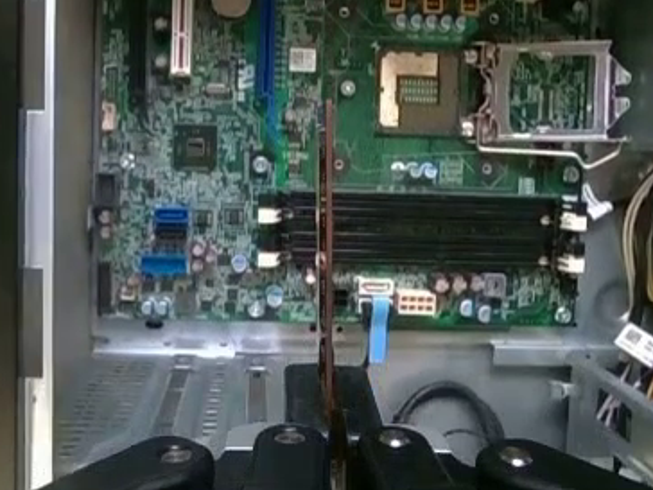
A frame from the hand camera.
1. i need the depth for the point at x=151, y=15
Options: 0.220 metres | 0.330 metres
0.330 metres
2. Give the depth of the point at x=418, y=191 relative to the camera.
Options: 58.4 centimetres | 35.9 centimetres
35.9 centimetres
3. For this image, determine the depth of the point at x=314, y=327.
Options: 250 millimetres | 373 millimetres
373 millimetres
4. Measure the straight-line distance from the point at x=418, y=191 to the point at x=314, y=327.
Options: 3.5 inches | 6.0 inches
3.5 inches
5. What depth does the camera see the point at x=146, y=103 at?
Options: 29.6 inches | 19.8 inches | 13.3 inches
13.3 inches
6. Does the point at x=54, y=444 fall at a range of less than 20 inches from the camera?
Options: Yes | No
Yes
